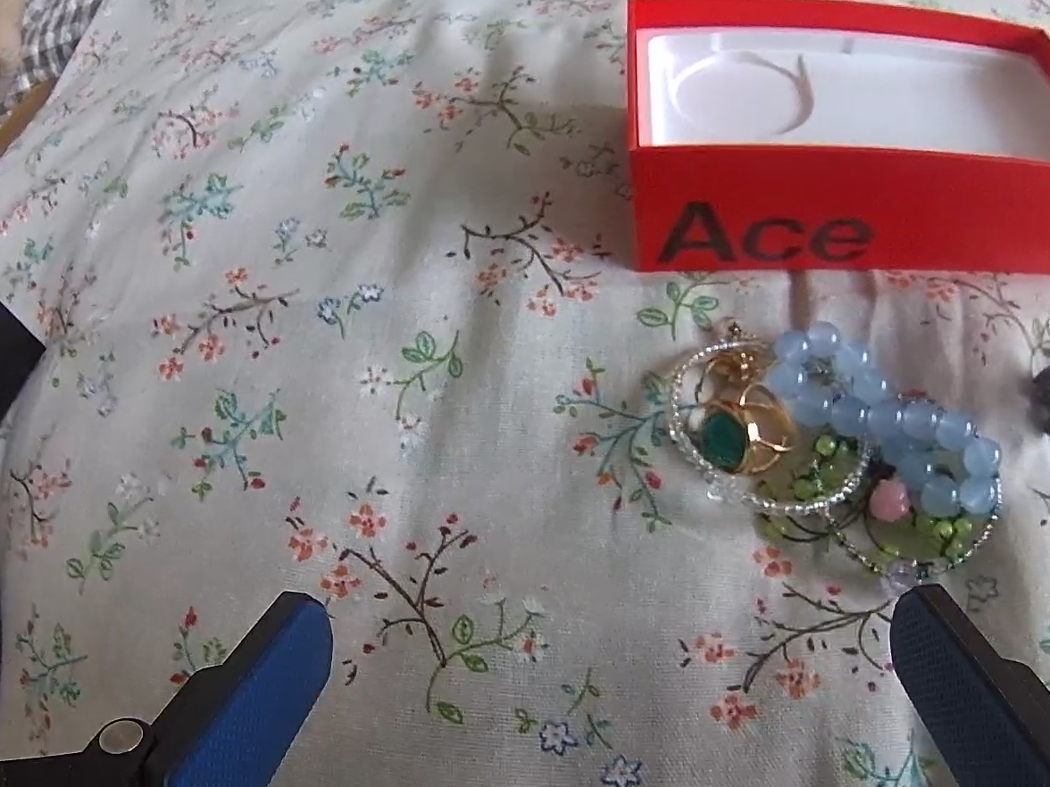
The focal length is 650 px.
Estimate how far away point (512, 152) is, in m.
0.245
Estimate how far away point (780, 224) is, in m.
0.199
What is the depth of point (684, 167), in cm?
17.9
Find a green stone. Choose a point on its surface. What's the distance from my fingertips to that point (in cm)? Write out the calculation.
Where the fingertips would meet: at (613, 561), depth: about 13.1 cm
Green stone: at (724, 438), depth: about 18.1 cm
Ahead = object depth - fingertip depth = 18.1 - 13.1 = 5.0 cm
Right of the fingertips: about 3.1 cm
Down from the fingertips: about -2.2 cm
Straight-line distance = sqrt(ahead^2 + right^2 + down^2) = sqrt(5.0^2 + 3.1^2 + (-2.2)^2) = 6.3 cm
